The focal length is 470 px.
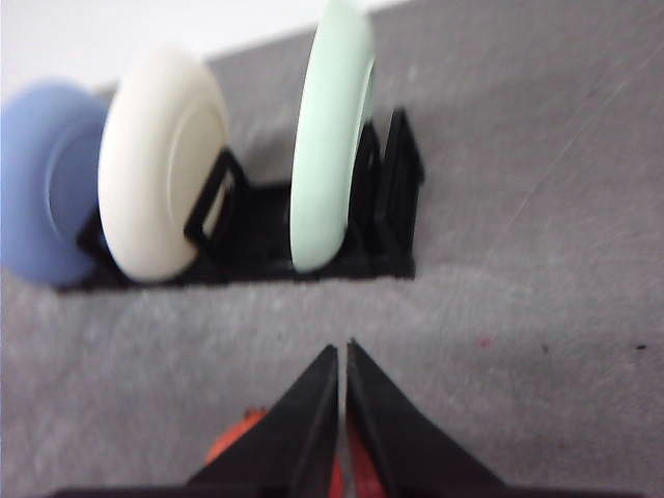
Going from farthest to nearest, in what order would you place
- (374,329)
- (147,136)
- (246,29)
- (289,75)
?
(246,29) > (289,75) > (374,329) > (147,136)

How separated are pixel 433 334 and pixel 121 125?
252 mm

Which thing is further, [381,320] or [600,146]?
[600,146]

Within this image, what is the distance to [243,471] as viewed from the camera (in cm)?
7.0

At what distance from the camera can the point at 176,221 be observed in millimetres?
368

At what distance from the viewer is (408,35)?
0.586 m

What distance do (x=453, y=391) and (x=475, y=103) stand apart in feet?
0.956

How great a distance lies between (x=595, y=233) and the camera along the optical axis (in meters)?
0.334

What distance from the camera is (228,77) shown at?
0.701 m

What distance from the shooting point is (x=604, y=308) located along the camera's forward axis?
301mm

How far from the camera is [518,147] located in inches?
16.11

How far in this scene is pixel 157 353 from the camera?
1.358 ft

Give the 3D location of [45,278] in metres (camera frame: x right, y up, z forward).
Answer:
(-0.262, -0.027, 0.418)

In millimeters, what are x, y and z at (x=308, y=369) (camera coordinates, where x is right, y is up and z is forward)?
(-7, -28, 108)

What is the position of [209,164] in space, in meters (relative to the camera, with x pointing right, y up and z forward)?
(-0.116, 0.073, 0.413)

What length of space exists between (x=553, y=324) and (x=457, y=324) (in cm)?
6.1

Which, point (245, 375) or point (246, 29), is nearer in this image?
point (245, 375)

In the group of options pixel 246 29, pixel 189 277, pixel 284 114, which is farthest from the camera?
pixel 246 29

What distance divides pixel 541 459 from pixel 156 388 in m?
0.293

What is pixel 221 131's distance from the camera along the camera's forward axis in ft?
1.407

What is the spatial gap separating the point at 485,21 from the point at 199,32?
45.1 centimetres

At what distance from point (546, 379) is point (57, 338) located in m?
0.450
